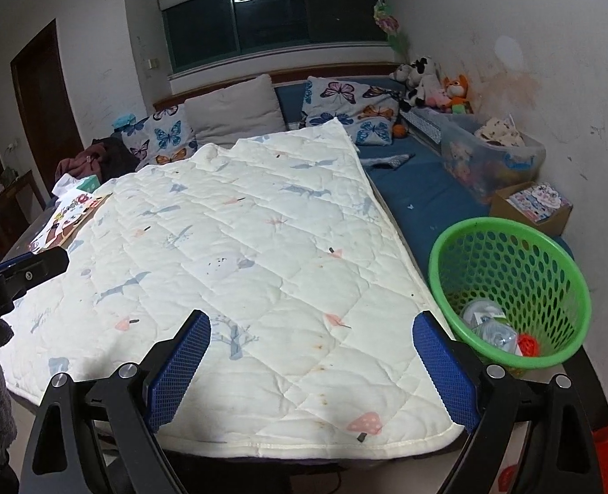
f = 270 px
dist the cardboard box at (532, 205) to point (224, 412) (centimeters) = 100
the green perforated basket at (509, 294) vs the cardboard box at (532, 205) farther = cardboard box
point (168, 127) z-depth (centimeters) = 153
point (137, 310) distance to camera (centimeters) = 29
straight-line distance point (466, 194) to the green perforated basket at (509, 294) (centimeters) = 63
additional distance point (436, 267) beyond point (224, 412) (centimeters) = 13
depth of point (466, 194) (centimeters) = 91
